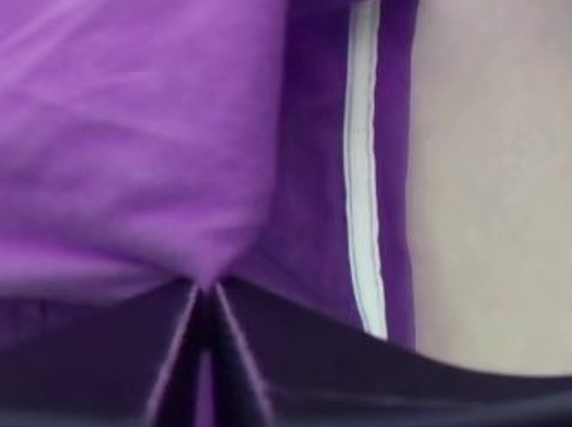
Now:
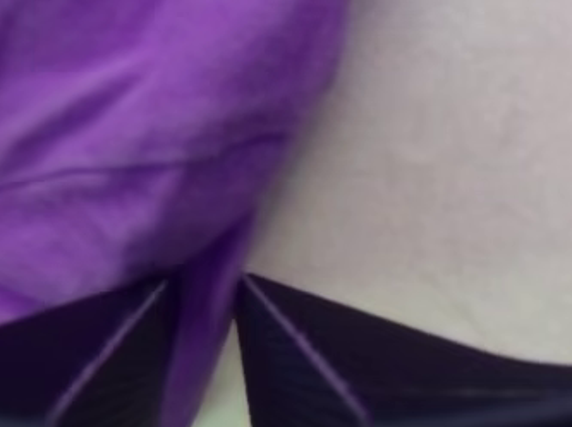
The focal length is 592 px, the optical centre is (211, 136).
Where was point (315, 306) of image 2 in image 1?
on the gripper
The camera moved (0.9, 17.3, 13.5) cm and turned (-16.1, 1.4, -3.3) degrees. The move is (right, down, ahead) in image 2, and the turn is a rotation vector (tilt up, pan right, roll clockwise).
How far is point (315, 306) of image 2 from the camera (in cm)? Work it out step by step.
Match in image 1: it moves with the camera, so can't triangulate
Depth ≈ 7.7 cm
